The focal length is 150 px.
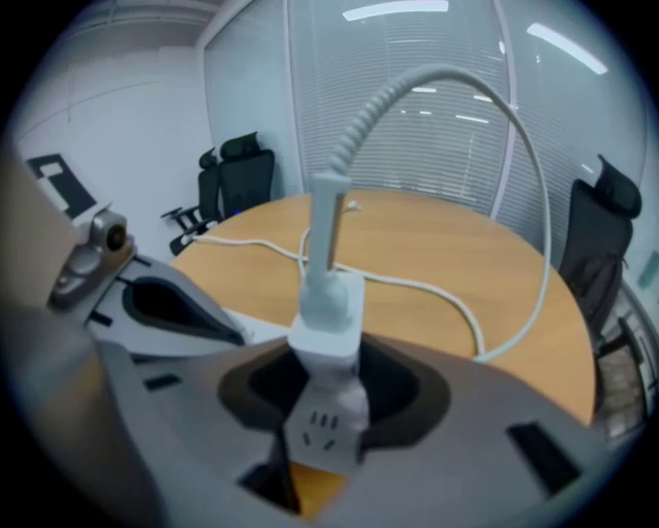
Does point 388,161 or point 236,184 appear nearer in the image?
point 388,161

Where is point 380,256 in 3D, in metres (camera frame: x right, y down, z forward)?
(0.079, -0.006, 0.253)

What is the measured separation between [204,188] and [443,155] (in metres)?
1.89

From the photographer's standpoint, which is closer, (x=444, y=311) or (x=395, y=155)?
(x=444, y=311)

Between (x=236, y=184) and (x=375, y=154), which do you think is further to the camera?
(x=236, y=184)

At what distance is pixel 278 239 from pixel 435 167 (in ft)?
2.40

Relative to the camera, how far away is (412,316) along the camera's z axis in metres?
0.16

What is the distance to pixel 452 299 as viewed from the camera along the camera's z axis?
0.535ft

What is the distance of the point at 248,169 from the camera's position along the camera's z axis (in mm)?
930

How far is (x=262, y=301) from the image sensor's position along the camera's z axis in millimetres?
180

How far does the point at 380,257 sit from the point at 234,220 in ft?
1.65

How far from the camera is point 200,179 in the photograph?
3.947ft

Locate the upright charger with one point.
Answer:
(330, 310)

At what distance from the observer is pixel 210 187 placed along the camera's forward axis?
1141 mm

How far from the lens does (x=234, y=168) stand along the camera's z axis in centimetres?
94.4

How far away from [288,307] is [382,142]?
808 mm

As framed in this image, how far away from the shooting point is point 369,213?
0.43 meters

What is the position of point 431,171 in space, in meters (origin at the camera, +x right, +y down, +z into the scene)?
(0.452, -0.402, 0.583)
